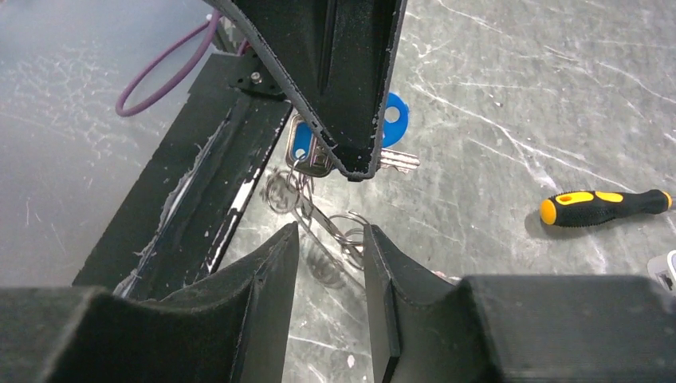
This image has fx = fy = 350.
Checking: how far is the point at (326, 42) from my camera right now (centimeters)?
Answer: 11.9 cm.
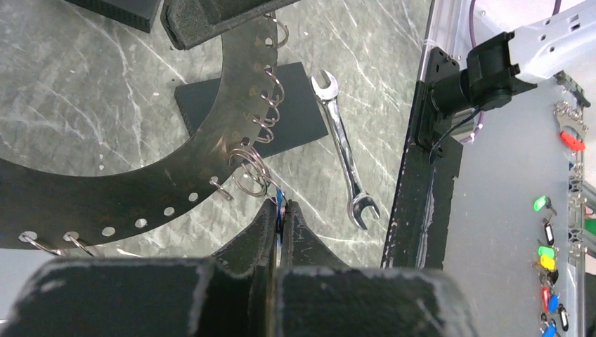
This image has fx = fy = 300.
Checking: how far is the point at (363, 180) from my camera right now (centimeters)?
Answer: 43.3 cm.
